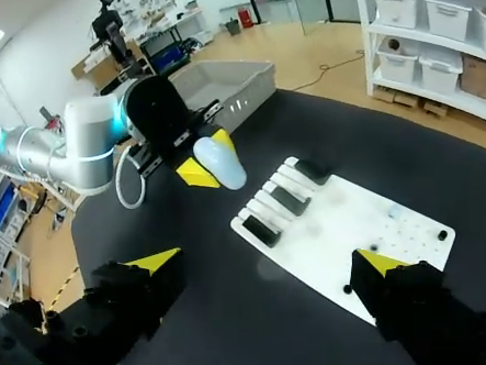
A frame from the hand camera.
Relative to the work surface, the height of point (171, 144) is 16 cm.
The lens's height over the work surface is 30 cm.
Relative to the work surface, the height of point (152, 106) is 20 cm.
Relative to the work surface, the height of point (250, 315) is 0 cm.
